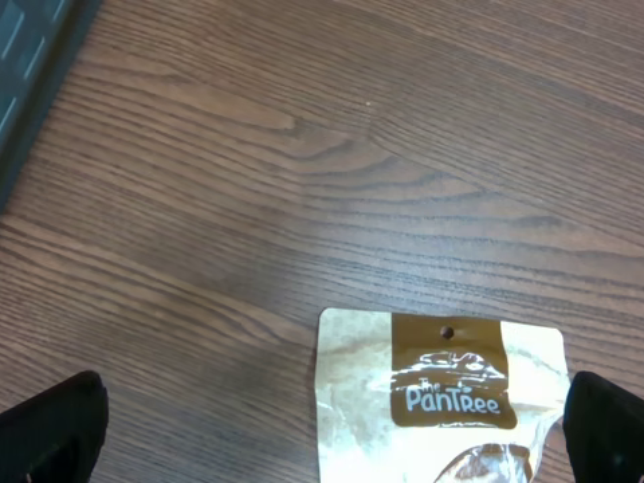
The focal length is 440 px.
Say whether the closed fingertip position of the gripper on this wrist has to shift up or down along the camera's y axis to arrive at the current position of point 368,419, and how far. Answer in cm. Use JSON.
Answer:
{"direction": "down", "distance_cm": 6.5}

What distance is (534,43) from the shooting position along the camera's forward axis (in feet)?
0.98

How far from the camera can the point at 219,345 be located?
26.5 centimetres

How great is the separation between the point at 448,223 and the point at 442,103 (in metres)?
0.08

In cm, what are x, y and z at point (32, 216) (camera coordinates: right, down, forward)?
(-17.8, -1.5, 26.9)

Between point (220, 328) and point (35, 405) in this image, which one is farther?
point (220, 328)

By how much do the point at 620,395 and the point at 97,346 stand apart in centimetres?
26.7

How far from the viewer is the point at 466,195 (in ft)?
0.93

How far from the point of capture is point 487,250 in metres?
0.28

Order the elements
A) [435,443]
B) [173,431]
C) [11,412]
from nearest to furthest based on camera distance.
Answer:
[11,412]
[435,443]
[173,431]

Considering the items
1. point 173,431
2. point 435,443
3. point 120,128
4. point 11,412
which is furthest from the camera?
point 120,128

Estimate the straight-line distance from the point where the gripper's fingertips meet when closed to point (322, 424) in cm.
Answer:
17.2

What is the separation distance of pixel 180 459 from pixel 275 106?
0.23 m

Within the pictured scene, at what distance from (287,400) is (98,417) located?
18.2 centimetres

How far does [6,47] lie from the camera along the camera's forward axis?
0.21 m

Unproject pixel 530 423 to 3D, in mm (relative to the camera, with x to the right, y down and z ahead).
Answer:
(117, 102, 240)

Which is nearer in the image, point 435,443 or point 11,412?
point 11,412

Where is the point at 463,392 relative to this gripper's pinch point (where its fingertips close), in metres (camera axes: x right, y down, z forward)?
(0.080, 0.051, 0.149)

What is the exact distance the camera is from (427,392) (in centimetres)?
24.4

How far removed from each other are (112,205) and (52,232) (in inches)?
1.53

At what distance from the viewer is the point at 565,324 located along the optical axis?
276 millimetres

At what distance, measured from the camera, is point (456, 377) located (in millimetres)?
248

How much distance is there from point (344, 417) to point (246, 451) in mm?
64

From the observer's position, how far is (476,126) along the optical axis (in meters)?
0.29

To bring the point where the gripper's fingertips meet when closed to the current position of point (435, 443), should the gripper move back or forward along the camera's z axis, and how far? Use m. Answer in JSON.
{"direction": "forward", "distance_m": 0.140}

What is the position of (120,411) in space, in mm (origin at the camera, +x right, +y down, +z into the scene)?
(-119, 101, 258)

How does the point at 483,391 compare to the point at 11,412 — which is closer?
the point at 11,412
